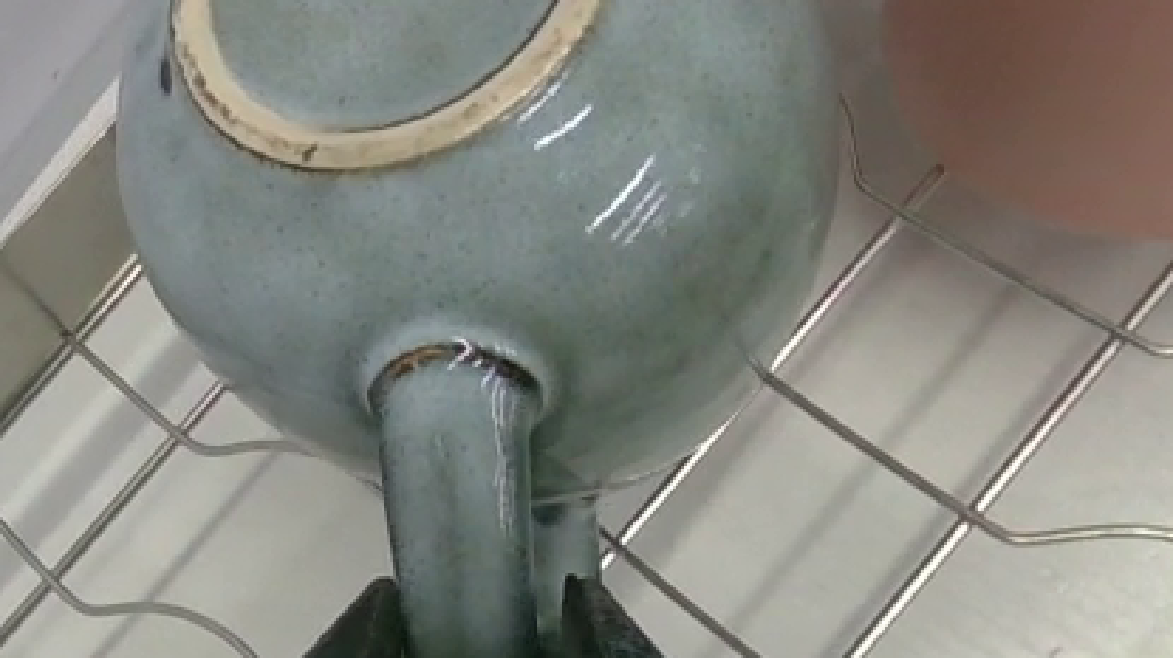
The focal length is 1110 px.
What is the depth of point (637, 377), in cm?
12.7
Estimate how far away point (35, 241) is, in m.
0.219
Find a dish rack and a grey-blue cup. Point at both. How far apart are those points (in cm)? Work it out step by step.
Dish rack: pixel (1041, 526), depth ≈ 21.2 cm
Grey-blue cup: pixel (476, 134), depth ≈ 11.7 cm
Difference in the image plane ≈ 11.7 cm
Depth difference = 21.2 - 11.7 = 9.5 cm
Straight-line distance = √(difference in the image plane² + depth difference²) = √(11.7² + 9.5²) = 15.1 cm
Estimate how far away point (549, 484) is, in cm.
13.8
